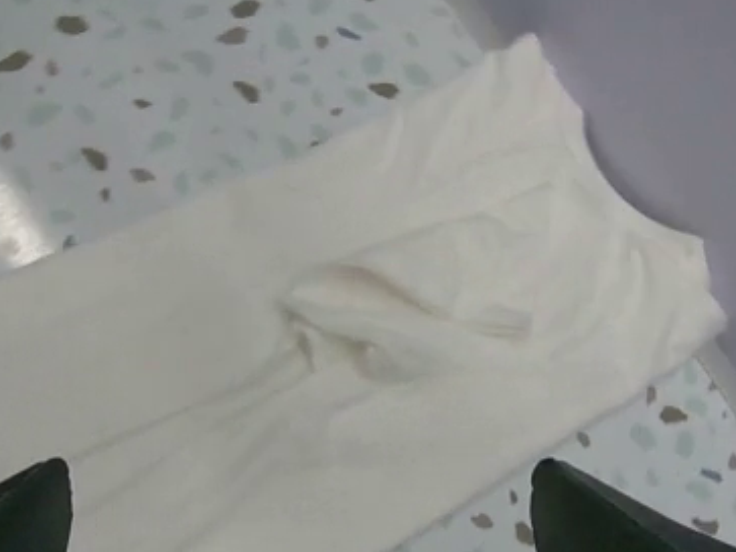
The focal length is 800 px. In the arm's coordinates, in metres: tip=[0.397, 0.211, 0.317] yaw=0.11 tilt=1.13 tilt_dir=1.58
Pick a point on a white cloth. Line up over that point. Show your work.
White cloth: at (278, 374)
Going straight down, the gripper lands at: (182, 548)
Error right in the picture ≈ 0.053 m
Error up in the picture ≈ 0.103 m
Picture right, in the arm's axes = (cos(yaw), sin(yaw)) = (cos(0.11), sin(0.11)) = (0.994, 0.110)
Picture up, in the arm's axes = (-sin(yaw), cos(yaw)) = (-0.110, 0.994)
Move = error right · picture right + error up · picture up = 0.053 · (0.994, 0.110) + 0.103 · (-0.110, 0.994) = (0.041, 0.108) m
Goal = tip + move = (0.397, 0.211) + (0.041, 0.108) = (0.438, 0.319) m
Distance to move = √(0.041² + 0.108²) = 0.116 m
Lined up before the move (within 0.02 m)? 0.116 ≥ 0.02, so no
